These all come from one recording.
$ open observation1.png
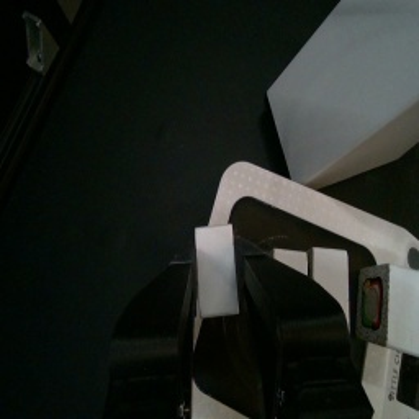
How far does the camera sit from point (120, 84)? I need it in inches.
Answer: 9.7
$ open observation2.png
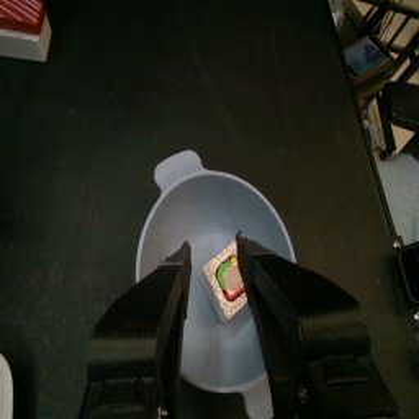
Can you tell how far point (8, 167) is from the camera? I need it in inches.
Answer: 9.5
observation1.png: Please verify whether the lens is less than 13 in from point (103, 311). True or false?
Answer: True
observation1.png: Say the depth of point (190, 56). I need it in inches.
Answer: 9.8
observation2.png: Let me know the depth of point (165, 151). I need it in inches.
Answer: 11.0
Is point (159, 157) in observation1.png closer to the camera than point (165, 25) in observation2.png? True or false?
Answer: True
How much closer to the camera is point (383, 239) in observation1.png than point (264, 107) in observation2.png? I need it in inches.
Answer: 4.9
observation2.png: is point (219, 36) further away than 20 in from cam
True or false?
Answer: False
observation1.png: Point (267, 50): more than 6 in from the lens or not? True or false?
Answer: True
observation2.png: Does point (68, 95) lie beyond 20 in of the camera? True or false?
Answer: False
